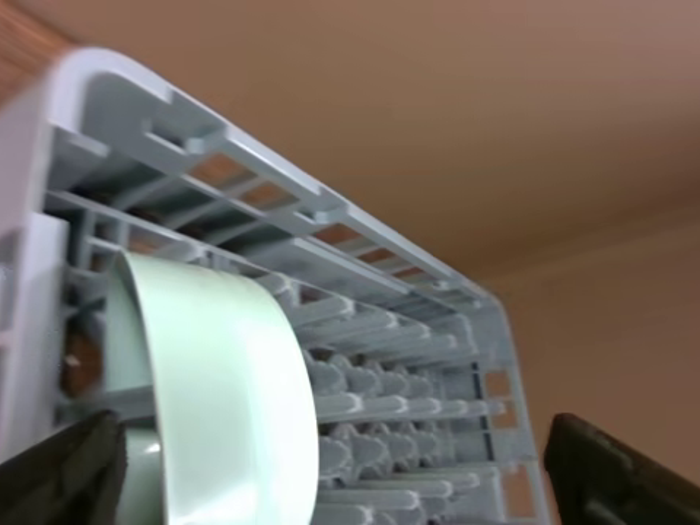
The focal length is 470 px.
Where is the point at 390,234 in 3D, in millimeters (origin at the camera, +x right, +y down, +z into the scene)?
(27, -19, 325)

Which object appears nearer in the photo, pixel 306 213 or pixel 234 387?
pixel 234 387

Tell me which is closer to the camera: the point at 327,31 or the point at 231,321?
the point at 231,321

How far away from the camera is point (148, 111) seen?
0.179 meters

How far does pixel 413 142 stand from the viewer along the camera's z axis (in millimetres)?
395

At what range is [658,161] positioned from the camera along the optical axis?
18.75 inches

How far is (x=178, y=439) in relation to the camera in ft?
0.349

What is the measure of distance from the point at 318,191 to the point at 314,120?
120mm

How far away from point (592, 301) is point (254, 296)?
63.8cm

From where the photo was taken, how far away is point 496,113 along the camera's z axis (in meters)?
0.372

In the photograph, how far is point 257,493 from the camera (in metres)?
0.116

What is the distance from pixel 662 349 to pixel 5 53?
2.367ft

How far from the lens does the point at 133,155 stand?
0.198 metres

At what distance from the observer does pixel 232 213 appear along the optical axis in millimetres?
261

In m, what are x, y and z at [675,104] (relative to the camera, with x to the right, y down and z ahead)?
(0.263, -0.128, 0.386)

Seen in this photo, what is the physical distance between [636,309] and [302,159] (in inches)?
19.98

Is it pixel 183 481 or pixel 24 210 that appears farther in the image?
pixel 24 210

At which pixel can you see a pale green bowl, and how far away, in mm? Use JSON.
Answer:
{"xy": [223, 394], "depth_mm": 119}
